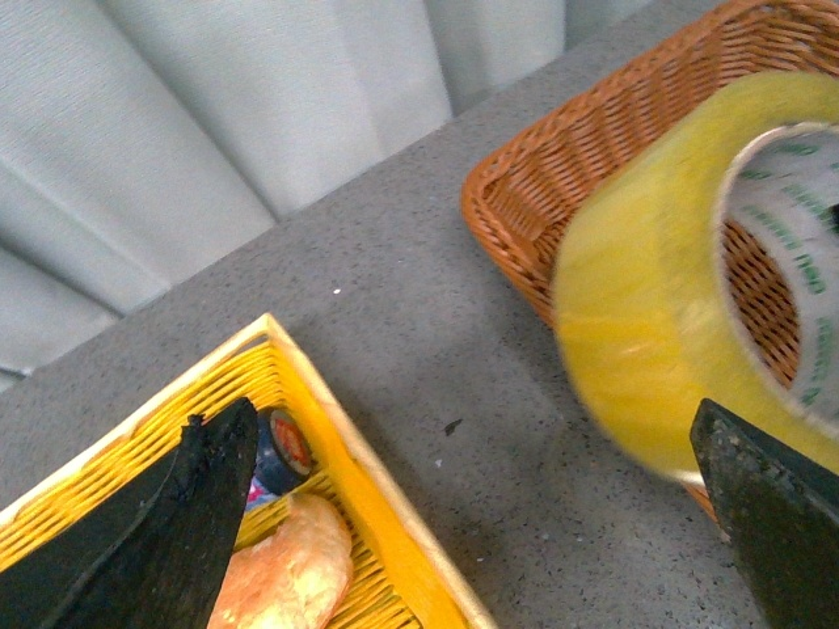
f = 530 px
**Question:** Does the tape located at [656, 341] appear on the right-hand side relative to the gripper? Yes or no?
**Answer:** yes

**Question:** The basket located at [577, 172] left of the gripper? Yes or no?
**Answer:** no

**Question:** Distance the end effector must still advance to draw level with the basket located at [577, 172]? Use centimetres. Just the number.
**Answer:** 25.6

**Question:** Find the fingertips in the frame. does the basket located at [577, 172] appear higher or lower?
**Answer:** higher

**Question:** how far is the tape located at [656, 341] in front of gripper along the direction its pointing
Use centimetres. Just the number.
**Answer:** 5.3

